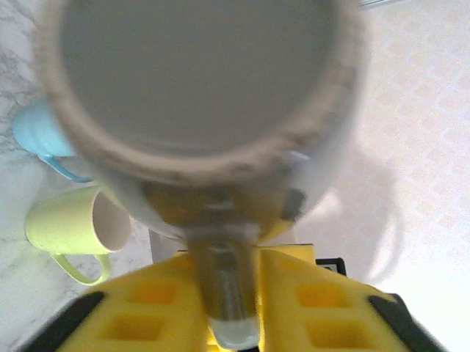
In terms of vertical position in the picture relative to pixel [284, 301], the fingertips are further up.
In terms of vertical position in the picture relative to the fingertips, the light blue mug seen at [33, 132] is further up.
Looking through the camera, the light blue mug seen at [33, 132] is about 0.332 meters away.
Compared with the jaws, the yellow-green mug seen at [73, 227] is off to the left.
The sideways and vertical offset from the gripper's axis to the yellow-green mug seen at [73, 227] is 0.180 meters left and 0.133 meters down.
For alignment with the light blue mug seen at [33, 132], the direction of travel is left.
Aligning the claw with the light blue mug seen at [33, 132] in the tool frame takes 0.239 meters left and 0.048 meters down.
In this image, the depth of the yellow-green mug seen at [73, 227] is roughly 0.314 meters.
